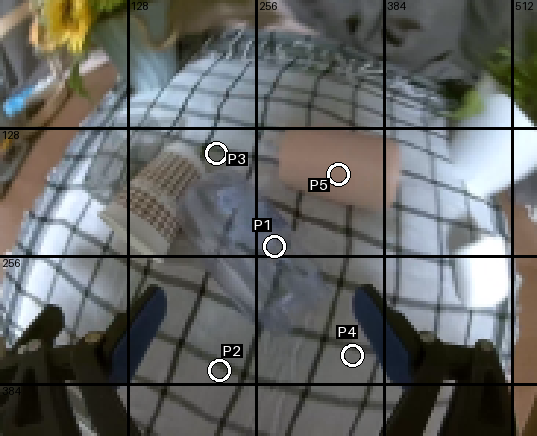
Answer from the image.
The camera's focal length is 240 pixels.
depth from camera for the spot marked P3 26.7 centimetres
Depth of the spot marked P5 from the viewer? 19.9 centimetres
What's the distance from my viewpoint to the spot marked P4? 17.8 centimetres
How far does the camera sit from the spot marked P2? 17.1 centimetres
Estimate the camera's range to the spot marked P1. 16.7 centimetres
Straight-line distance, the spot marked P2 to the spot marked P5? 19.7 centimetres
